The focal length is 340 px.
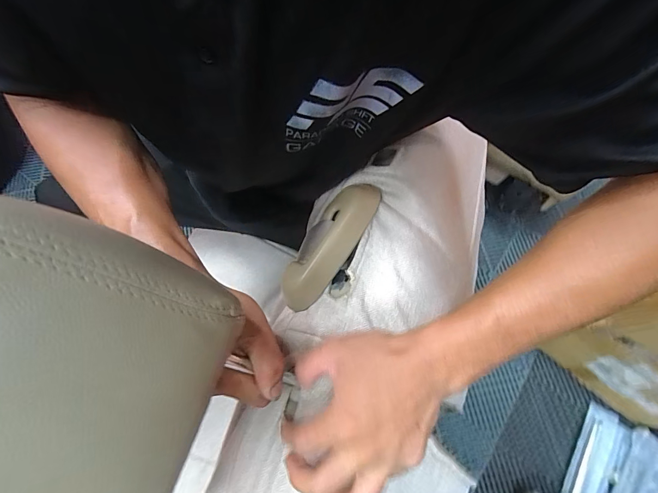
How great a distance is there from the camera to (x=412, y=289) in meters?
0.36

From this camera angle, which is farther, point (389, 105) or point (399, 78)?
point (389, 105)

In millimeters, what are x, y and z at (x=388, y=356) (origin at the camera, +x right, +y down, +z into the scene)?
(46, 84, 261)

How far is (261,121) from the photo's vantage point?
0.816 feet

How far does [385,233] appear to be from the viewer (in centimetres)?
36.4

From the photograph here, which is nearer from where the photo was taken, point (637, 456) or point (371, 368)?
point (371, 368)

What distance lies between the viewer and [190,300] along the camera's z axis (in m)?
0.20

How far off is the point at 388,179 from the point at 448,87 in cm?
15.7

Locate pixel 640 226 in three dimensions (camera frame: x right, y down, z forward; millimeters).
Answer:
(192, -13, 210)

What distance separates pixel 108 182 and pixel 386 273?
0.28 metres

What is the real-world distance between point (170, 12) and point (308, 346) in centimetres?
28.3

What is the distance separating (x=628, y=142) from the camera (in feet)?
0.63

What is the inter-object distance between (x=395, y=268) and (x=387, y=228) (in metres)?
0.04

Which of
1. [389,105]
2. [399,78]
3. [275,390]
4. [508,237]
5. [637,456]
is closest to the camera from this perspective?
[399,78]

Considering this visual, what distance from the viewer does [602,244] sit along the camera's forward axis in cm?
22.1

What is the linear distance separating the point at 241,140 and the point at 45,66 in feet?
0.49

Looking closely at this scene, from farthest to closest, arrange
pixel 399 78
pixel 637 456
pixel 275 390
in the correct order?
pixel 637 456 → pixel 275 390 → pixel 399 78

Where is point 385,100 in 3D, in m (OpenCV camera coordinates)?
(0.041, -0.105, 0.246)

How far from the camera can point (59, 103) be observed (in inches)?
11.70

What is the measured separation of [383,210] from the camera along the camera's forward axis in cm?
37.4

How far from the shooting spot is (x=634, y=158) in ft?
0.65

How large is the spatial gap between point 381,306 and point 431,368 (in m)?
0.10

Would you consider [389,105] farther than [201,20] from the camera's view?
Yes
